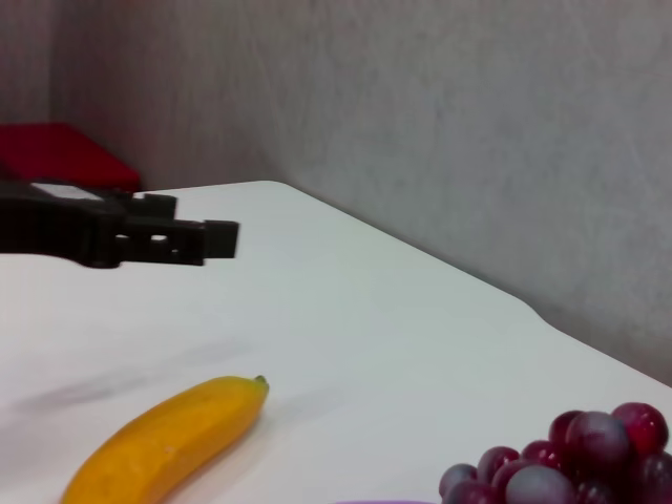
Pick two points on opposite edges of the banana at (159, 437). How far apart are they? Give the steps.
Real size ≈ 4.0 cm
Endpoints: (141, 415), (188, 473)
Apparent size = √((188 − 141)² + (473 − 415)²) = 75 px
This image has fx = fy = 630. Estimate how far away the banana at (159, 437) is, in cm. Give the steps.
Distance = focal length × real size / apparent size = 630 × 4.0 / 75 = 33.6 cm
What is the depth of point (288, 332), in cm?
51.2
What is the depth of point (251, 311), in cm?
53.5
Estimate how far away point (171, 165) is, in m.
1.148
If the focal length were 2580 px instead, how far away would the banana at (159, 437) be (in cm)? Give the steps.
Distance = focal length × real size / apparent size = 2580 × 4.0 / 75 = 137.6 cm
